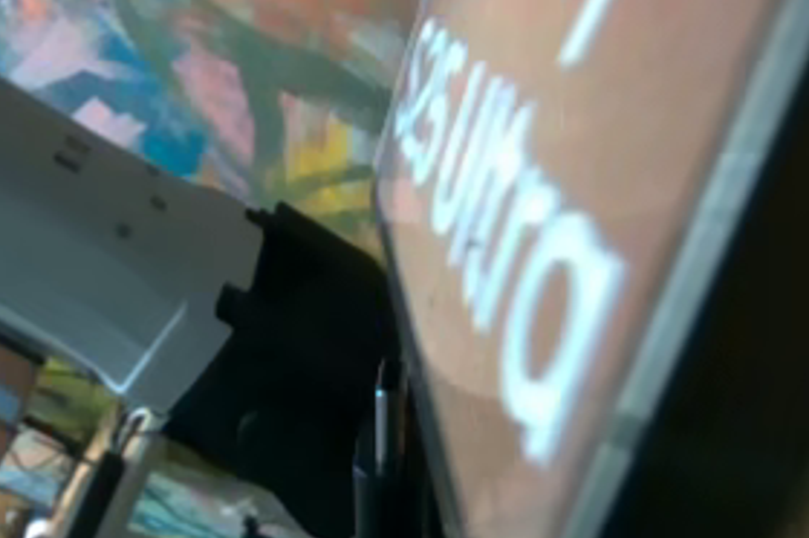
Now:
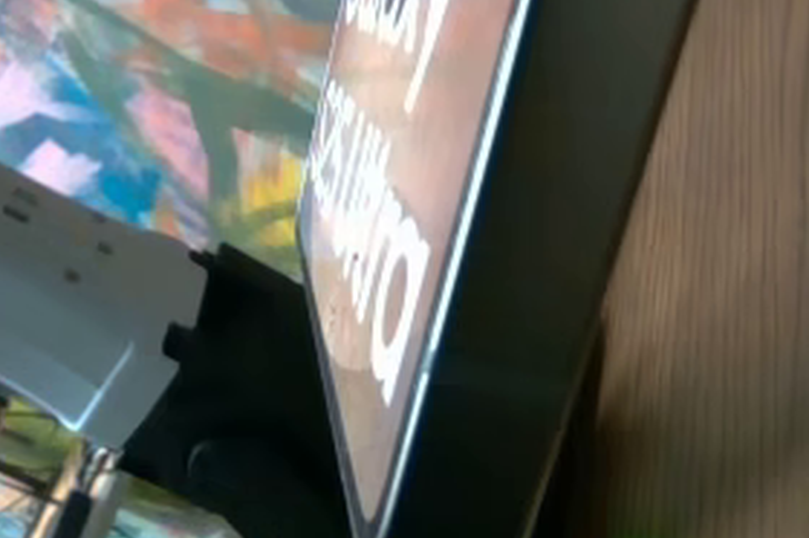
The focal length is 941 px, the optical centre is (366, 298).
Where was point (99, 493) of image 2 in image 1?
[132, 455]
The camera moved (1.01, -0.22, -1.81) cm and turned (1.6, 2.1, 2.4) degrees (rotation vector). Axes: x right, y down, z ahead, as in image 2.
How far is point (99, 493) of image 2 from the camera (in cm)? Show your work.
In image 1: (132, 455)
Lens distortion: small
With the camera's turn undone = (132, 455) rotated by (-1.6, -2.1, -2.4) degrees = (101, 494)
Disparity in x = 101 - 99 = 2 px, too small to triangulate
Depth ~ 146.1 cm
